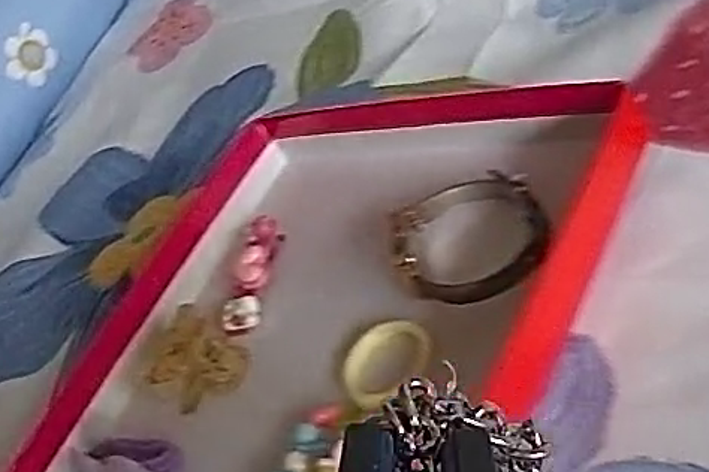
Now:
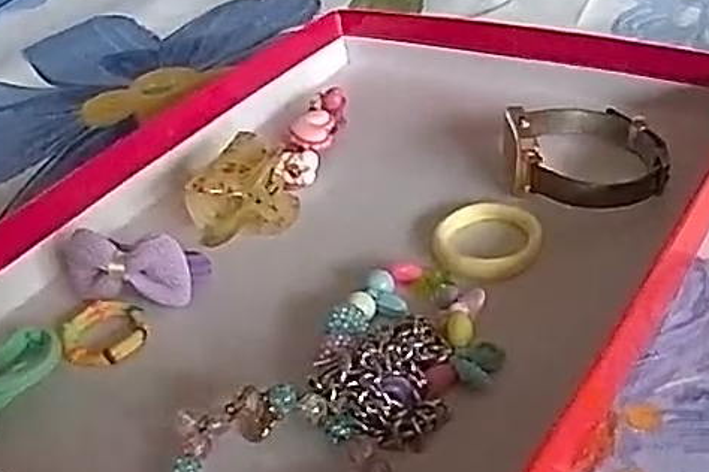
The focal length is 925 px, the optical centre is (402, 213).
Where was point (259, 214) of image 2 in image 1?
[212, 379]
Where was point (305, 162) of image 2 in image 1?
[247, 306]
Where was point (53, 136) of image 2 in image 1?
[76, 305]
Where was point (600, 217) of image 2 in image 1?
[487, 306]
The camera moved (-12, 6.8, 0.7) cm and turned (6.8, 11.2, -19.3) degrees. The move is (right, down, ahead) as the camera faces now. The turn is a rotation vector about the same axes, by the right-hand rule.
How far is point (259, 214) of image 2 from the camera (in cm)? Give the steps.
Same point in image 1: (212, 379)
Lens distortion: small
Corrected for the turn = (212, 379) rotated by (-6.8, -11.2, 19.3) degrees = (-61, 397)
Disparity in x = -61 − 259 = -320 px
Pixels from centre = -61 − 402 = -463 px
Depth = (focal length × move right − pixels from centre × move ahead) / disparity = (925 × (-12) − (-463) × 0.7) / (-320) = (-11100 − (-324.1)) / (-320) = -10775.9 / (-320) = 33.7 cm
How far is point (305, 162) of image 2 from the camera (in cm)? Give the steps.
Same point in image 1: (247, 306)
Lens distortion: small
Corrected for the turn = (247, 306) rotated by (-6.8, -11.2, 19.3) degrees = (8, 333)
Disparity in x = 8 − 305 = -297 px
Pixels from centre = 8 − 402 = -394 px
Depth = (focal length × move right − pixels from centre × move ahead) / disparity = (925 × (-12) − (-394) × 0.7) / (-297) = (-11100 − (-275.8)) / (-297) = -10824.2 / (-297) = 36.4 cm
